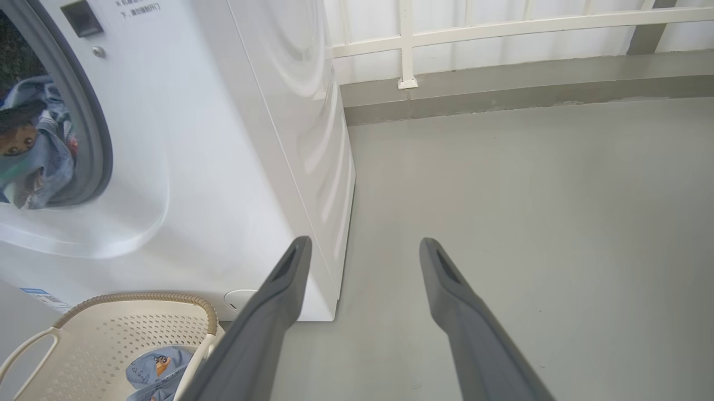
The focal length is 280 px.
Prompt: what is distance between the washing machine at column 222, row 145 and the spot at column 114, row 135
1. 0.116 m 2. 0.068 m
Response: 1.

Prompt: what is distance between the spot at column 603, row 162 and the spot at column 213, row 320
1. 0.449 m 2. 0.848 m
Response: 2.

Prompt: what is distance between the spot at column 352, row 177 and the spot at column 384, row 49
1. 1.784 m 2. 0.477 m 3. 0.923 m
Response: 2.

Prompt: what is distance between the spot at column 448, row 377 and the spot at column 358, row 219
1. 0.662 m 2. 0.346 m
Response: 2.

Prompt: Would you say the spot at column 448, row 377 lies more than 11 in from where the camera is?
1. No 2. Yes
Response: 2.

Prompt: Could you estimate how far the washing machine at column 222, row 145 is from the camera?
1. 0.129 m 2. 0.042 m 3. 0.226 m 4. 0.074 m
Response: 3.

